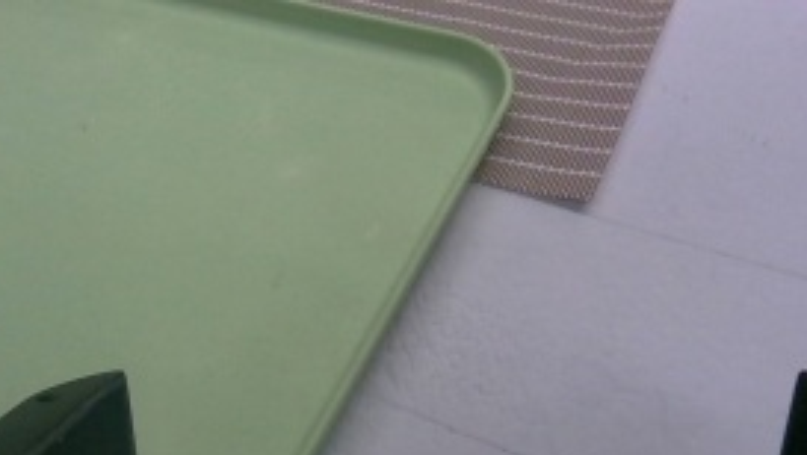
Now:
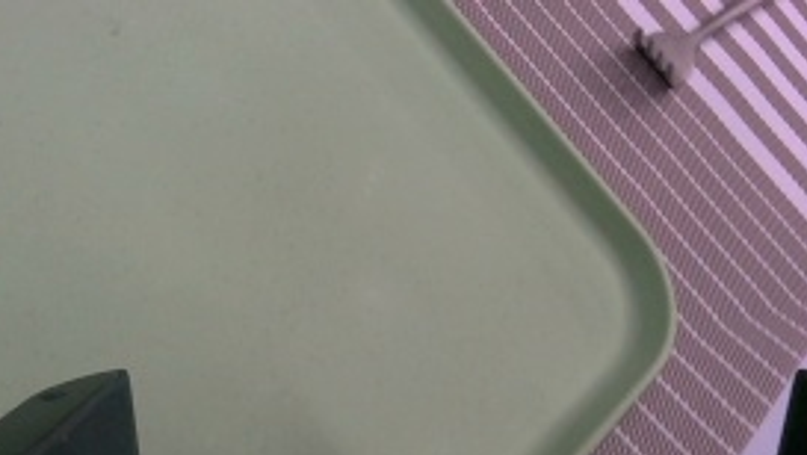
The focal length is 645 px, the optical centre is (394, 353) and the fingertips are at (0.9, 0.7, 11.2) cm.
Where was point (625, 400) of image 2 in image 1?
[481, 142]
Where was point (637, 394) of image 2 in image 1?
[491, 134]
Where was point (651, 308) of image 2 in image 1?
[495, 78]
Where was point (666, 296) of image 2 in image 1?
[500, 65]
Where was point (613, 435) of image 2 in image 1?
[499, 164]
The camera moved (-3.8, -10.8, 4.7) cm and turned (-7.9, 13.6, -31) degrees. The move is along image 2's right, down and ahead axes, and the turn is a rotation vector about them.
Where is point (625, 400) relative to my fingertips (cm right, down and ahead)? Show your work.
Match in image 1: (481, 142)
Lens distortion: small
With the camera's turn undone = (481, 142) rotated by (7.9, -13.6, 31) degrees = (458, 87)
Parallax in y = 87 - 400 = -313 px
Pixels from centre = 87 - 353 = -266 px
Depth = (focal length × move down - pixels from centre × move ahead) / parallax = (645 × (-10.8) - (-266) × 4.7) / (-313) = (-6966 - (-1250.2)) / (-313) = -5715.8 / (-313) = 18.3 cm
Right of the camera = (x - centre x) × depth / focal length = (625 - 394) × 18.3 / 645 = 6.6 cm
Down from the camera = (y - centre y) × depth / focal length = (400 - 353) × 18.3 / 645 = 1.3 cm
Offset = (right, down, depth) - fingertips = (6.6, 1.3, 18.3) - (0.9, 0.7, 11.2) = (5.7, 0.6, 7.1) cm
Would closing now pinch that exact spot? no
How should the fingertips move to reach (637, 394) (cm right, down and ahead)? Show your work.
Match in image 1: (491, 134)
Lens distortion: small
With the camera's turn undone = (491, 134) rotated by (7.9, -13.6, 31) degrees = (470, 86)
Parallax in y = 86 - 394 = -308 px
Pixels from centre = 86 - 353 = -267 px
Depth = (focal length × move down - pixels from centre × move ahead) / parallax = (645 × (-10.8) - (-267) × 4.7) / (-308) = (-6966 - (-1254.9)) / (-308) = -5711.1 / (-308) = 18.5 cm
Right of the camera = (x - centre x) × depth / focal length = (637 - 394) × 18.5 / 645 = 7.0 cm
Down from the camera = (y - centre y) × depth / focal length = (394 - 353) × 18.5 / 645 = 1.2 cm
Offset = (right, down, depth) - fingertips = (7.0, 1.2, 18.5) - (0.9, 0.7, 11.2) = (6.1, 0.5, 7.3) cm
Would closing now pinch that exact spot? no
